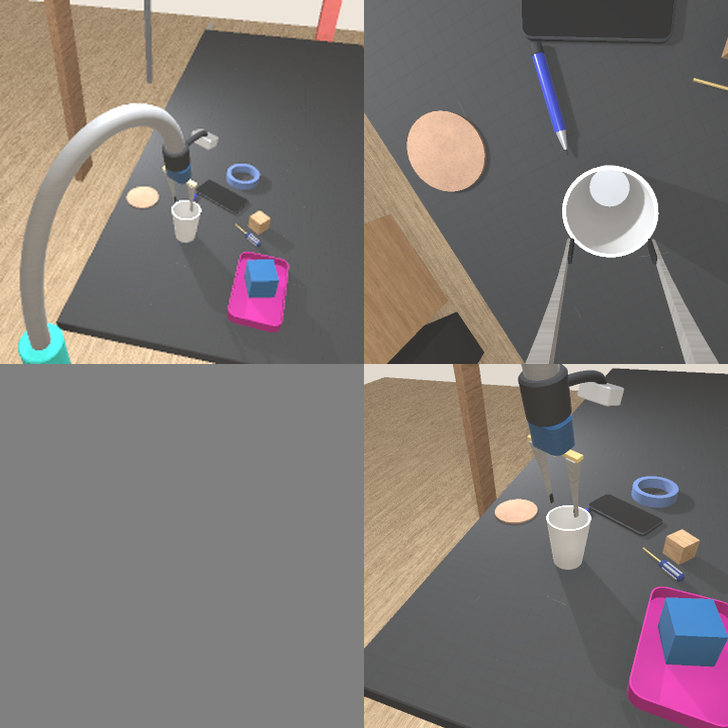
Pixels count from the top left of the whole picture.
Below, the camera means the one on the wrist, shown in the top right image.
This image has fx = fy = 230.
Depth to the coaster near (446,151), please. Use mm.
Approximately 294 mm.
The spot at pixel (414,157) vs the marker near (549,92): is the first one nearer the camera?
no
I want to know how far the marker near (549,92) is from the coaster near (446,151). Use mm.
About 139 mm.
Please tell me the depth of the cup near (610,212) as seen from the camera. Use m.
I'd estimate 0.243 m.
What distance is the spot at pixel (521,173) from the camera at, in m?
0.280 m, roughly.
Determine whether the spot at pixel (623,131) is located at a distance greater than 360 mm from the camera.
no
